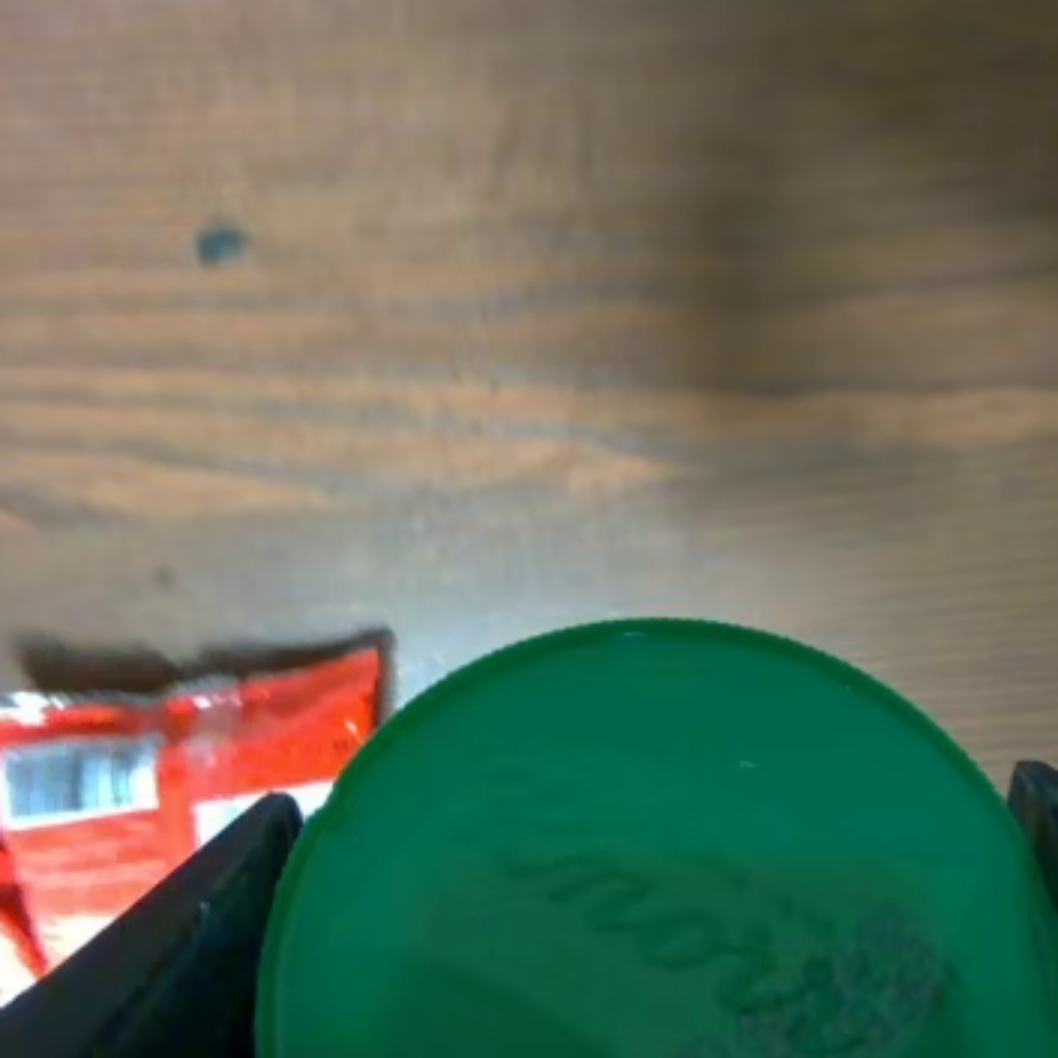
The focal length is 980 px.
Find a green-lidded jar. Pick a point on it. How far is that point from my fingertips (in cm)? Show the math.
Where the fingertips would meet: at (633, 871), depth: about 9.5 cm
Green-lidded jar: at (660, 849), depth: about 6.6 cm
Ahead = object depth - fingertip depth = 6.6 - 9.5 = -2.9 cm
Right of the fingertips: about 0.2 cm
Down from the fingertips: about -1.2 cm
Distance = sqrt(ahead^2 + right^2 + down^2) = sqrt((-2.9)^2 + 0.2^2 + (-1.2)^2) = 3.1 cm
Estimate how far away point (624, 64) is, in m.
0.273
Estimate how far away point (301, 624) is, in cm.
28.0
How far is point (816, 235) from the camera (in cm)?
27.6
